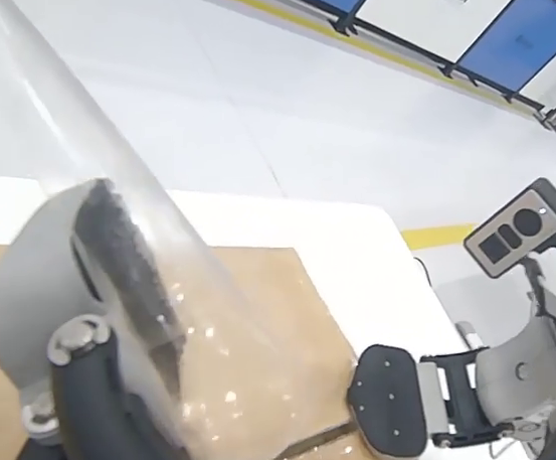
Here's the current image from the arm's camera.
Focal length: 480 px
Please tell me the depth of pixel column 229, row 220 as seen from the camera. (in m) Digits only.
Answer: 0.553
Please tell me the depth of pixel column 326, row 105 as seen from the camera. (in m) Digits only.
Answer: 2.362
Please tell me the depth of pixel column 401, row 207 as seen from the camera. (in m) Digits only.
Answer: 2.150
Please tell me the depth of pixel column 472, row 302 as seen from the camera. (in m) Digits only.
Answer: 2.011
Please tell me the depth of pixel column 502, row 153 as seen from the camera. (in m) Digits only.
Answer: 3.518
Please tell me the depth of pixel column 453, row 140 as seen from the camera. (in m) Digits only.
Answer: 3.117
